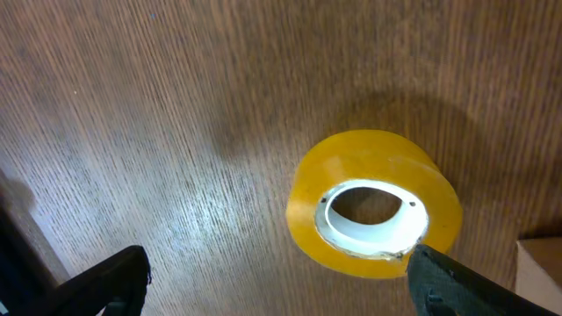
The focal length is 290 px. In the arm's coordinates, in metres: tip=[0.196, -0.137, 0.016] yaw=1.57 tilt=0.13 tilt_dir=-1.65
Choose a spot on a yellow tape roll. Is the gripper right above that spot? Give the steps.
Yellow tape roll: at (365, 158)
Where the gripper would land: (283, 236)
Offset right in the image ≈ 0.025 m
Offset up in the image ≈ 0.034 m
Image right, in the arm's axes = (cos(yaw), sin(yaw)) = (cos(1.57), sin(1.57)) = (0.001, 1.000)
Image up, in the arm's axes = (-sin(yaw), cos(yaw)) = (-1.000, 0.001)
Move = offset right × image right + offset up × image up = 0.025 × (0.001, 1.000) + 0.034 × (-1.000, 0.001) = (-0.034, 0.025) m
Goal = tip + move = (0.196, -0.137) + (-0.034, 0.025) = (0.162, -0.112) m
Distance to move = √((-0.034)² + 0.025²) = 0.042 m
Lined up (within 0.02 m)? 0.042 ≥ 0.02, so no
